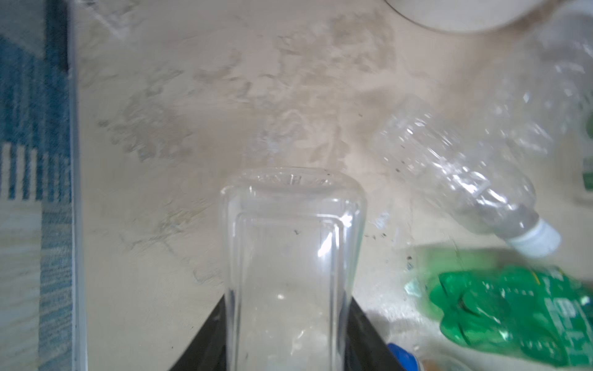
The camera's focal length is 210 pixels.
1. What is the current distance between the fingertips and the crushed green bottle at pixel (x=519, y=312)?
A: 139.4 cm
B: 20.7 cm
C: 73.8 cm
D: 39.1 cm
B
